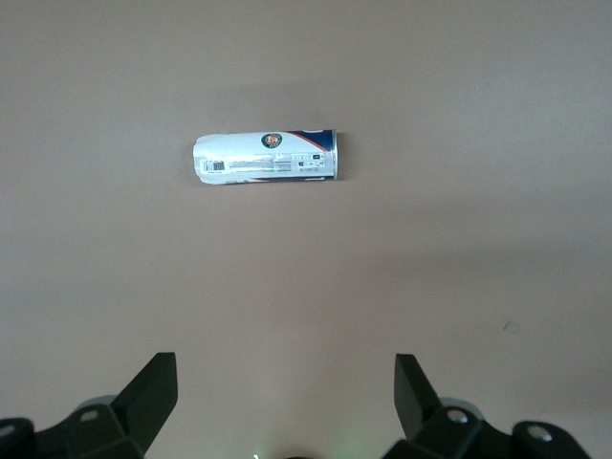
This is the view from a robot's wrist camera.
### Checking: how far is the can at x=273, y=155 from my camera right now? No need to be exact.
531 mm

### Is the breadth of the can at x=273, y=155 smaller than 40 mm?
no

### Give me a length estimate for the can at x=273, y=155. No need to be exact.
206 mm

